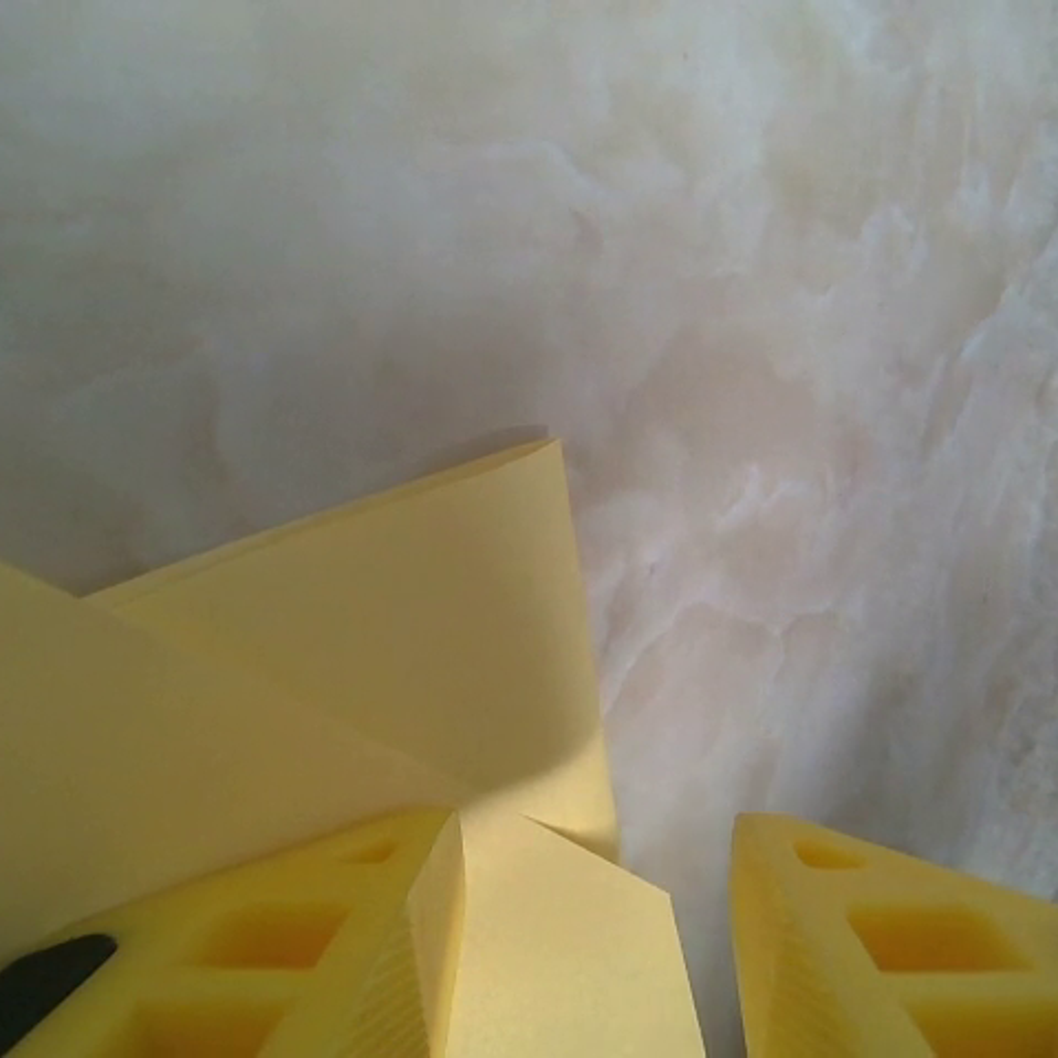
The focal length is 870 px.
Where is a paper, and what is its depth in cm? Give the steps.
Location: (419, 611)
Opposite edges: (352, 727), (487, 457)
Size in the image = sqrt((487 - 352)**2 + (727 - 457)**2) = 302 px
True size ~ 3.1 cm
Distance = focal length * true size / size in the image = 870 * 3.1 / 302 = 8.9 cm
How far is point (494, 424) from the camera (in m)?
0.09
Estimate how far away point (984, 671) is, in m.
0.23
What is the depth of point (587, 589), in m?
0.11
